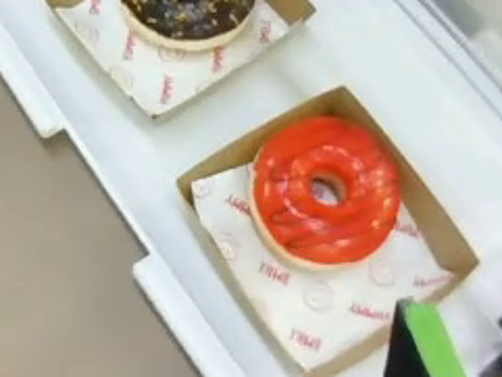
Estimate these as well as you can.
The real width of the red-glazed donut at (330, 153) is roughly 88 mm.
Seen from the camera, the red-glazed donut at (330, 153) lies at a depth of 439 mm.
